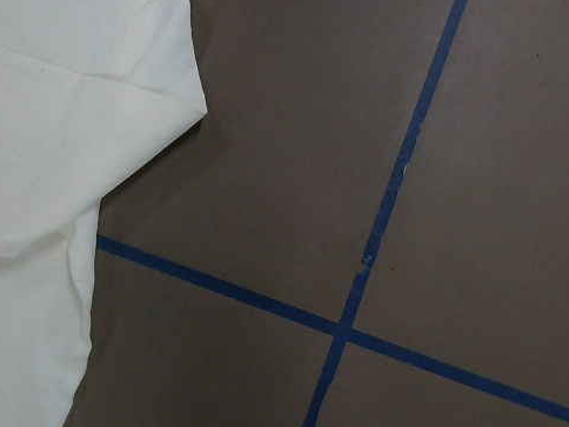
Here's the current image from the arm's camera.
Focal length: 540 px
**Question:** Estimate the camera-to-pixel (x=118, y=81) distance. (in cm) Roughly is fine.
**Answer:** 43 cm.

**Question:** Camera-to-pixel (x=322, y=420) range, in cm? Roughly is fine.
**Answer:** 39 cm.

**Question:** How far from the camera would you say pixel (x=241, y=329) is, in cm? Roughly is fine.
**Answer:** 40 cm.

